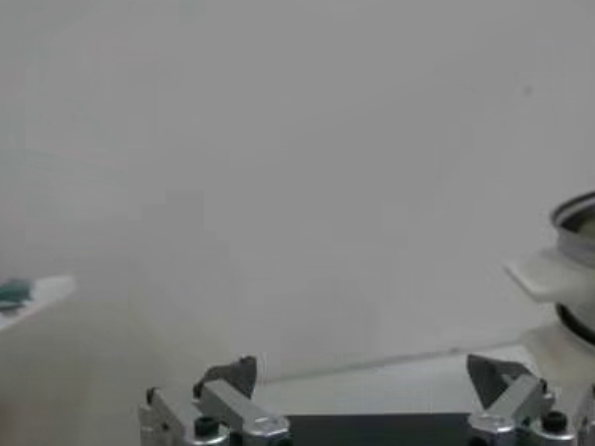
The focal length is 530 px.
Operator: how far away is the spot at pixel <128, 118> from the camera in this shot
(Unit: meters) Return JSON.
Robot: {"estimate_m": 0.674}
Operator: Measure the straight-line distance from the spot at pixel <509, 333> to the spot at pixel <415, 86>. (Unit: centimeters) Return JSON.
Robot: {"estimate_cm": 34.5}
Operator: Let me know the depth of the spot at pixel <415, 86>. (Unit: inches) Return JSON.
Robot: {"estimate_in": 24.8}
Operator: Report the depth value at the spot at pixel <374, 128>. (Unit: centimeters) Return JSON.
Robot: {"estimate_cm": 64.3}
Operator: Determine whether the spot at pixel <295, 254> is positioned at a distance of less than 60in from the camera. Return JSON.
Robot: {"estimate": true}
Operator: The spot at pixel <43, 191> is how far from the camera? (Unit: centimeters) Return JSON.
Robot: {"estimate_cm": 70.3}
